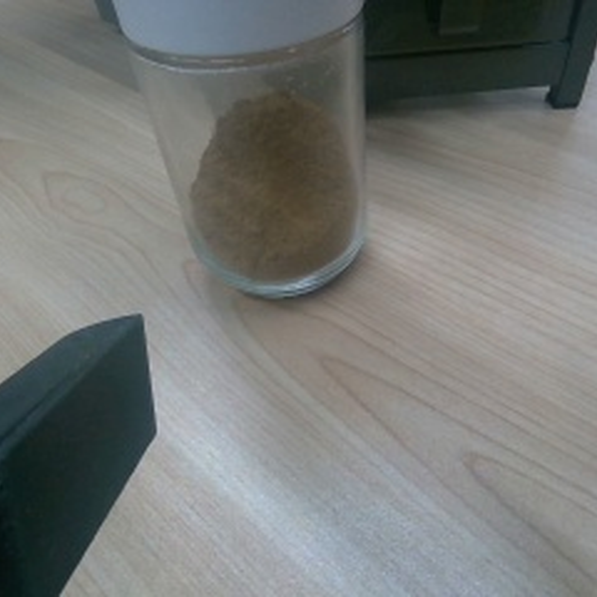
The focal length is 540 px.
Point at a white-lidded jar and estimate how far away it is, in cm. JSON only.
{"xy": [249, 65], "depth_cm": 11.2}
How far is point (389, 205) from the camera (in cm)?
20.3
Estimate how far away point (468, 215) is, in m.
0.196
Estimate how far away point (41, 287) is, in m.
0.177
